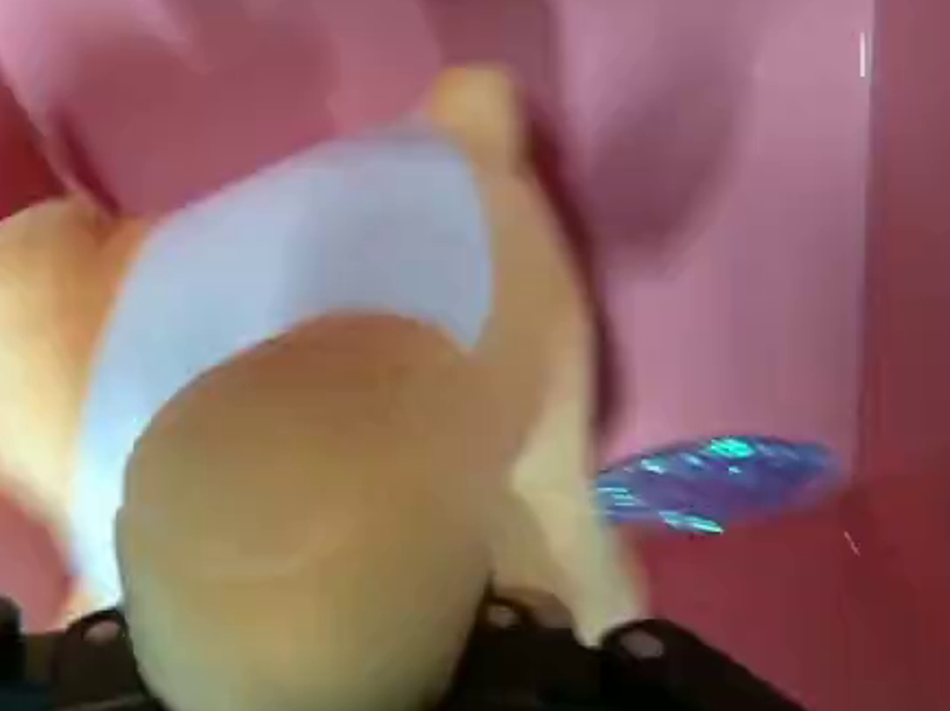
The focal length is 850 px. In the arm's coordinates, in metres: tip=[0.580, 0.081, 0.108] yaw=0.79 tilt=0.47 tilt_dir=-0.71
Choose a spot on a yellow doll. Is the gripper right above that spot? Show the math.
Yellow doll: pixel (287, 403)
Going straight down, the gripper lands at: (397, 233)
Gap right in the image ≈ -0.010 m
Gap up in the image ≈ 0.055 m (as if seen from straight overhead; perspective puts the point's pixel below the landing spot)
Image right, in the arm's axes = (cos(yaw), sin(yaw)) = (cos(0.79), sin(0.79)) = (0.704, 0.710)
Image up, in the arm's axes = (-sin(yaw), cos(yaw)) = (-0.710, 0.704)
Move = gap right × image right + gap up × image up = -0.010 × (0.704, 0.710) + 0.055 × (-0.710, 0.704) = (-0.046, 0.032) m
Goal = tip + move = (0.580, 0.081) + (-0.046, 0.032) = (0.534, 0.113) m
Distance to move = √((-0.046)² + 0.032²) = 0.056 m
Lined up (within 0.02 m)? 0.056 ≥ 0.02, so no
